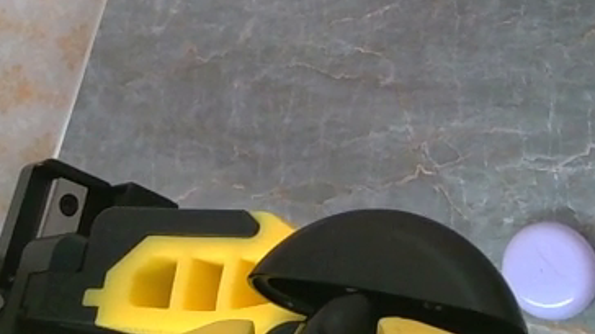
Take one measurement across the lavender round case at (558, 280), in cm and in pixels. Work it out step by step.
Actual span ≈ 4.8 cm
Edges: (528, 226), (577, 313)
Apparent span = √((577 − 528)² + (313 − 226)²) = 100 px
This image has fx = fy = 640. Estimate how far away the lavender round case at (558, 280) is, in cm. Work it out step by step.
Distance from the camera = focal length × actual span / apparent span = 640 × 4.8 / 100 = 30.7 cm
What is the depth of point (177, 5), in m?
0.616
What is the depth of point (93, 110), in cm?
67.8
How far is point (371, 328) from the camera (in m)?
0.095
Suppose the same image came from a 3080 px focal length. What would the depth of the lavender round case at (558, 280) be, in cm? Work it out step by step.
Distance from the camera = focal length × actual span / apparent span = 3080 × 4.8 / 100 = 147.8 cm
